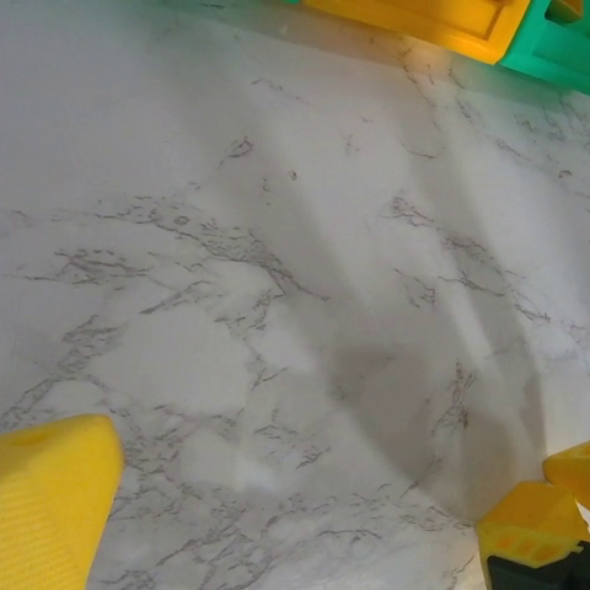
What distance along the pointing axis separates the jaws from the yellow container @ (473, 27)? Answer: 22.3 cm.
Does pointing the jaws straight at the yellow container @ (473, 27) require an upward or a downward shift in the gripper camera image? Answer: Up.
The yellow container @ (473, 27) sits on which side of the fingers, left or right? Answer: Right.
